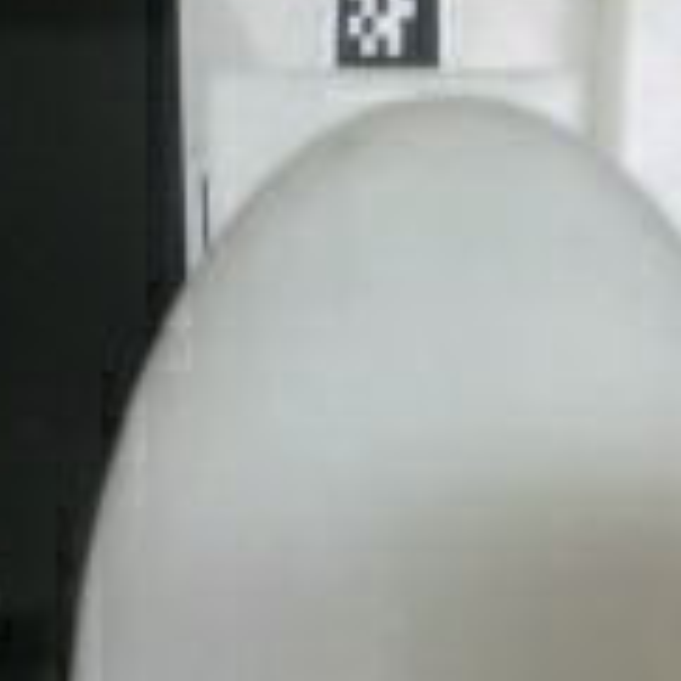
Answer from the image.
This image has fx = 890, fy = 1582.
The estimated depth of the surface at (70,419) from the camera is 21 cm.
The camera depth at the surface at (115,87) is 20 cm.
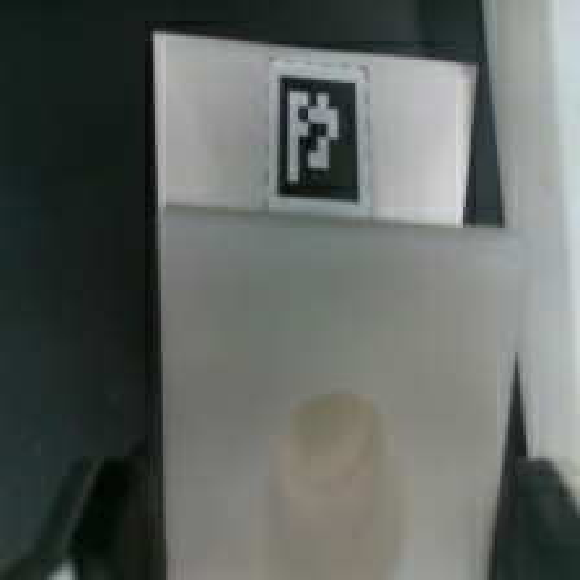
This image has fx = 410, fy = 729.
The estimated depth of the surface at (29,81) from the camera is 12 cm.
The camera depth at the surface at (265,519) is 7 cm.
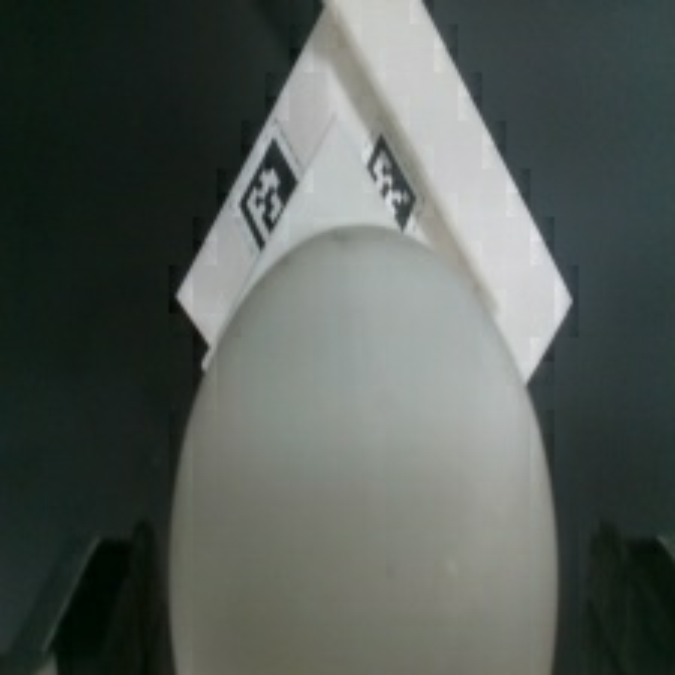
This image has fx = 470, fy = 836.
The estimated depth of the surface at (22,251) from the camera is 19 cm.
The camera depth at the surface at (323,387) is 7 cm.
